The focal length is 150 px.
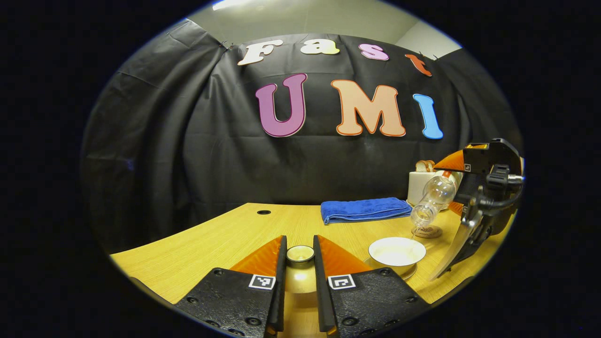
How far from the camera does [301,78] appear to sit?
50.9 centimetres

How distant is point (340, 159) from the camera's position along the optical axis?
2.042ft

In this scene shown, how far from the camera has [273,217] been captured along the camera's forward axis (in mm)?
496

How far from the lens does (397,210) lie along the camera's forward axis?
0.429m

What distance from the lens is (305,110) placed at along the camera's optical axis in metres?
0.560

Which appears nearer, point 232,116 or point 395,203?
point 395,203

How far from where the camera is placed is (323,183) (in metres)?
0.648

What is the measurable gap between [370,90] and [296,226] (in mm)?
721

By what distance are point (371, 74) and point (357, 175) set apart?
23.87 inches

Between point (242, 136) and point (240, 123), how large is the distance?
0.079 meters

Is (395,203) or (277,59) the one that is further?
(277,59)

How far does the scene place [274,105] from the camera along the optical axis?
62.7 cm

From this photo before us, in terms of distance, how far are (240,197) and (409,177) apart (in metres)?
0.806

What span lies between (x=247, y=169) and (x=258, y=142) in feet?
0.496

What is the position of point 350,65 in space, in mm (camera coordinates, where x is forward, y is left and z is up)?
(575, -275, 643)

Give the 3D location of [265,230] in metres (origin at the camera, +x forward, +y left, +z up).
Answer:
(0.370, 0.090, -0.179)

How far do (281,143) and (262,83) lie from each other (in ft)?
1.296

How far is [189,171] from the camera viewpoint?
556 mm

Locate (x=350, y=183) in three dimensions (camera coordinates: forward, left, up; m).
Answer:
(0.629, -0.221, -0.058)

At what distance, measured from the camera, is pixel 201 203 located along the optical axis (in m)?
0.595
